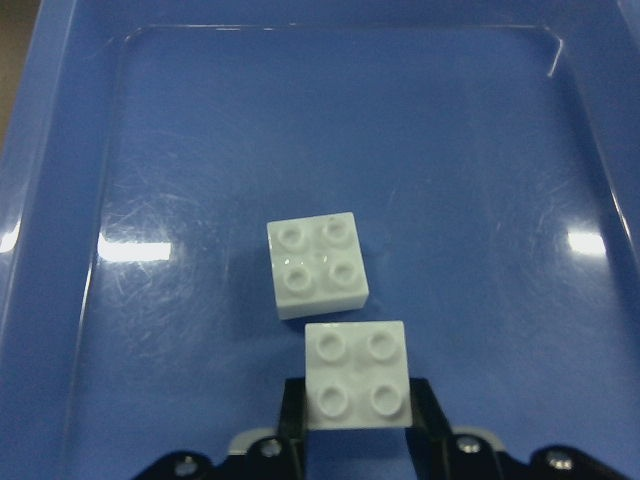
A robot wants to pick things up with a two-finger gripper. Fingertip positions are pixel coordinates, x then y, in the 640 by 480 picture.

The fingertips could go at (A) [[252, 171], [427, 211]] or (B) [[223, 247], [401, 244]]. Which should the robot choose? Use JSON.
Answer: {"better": "B", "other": "misses"}

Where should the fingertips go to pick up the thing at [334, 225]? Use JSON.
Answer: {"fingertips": [[244, 283], [385, 263]]}

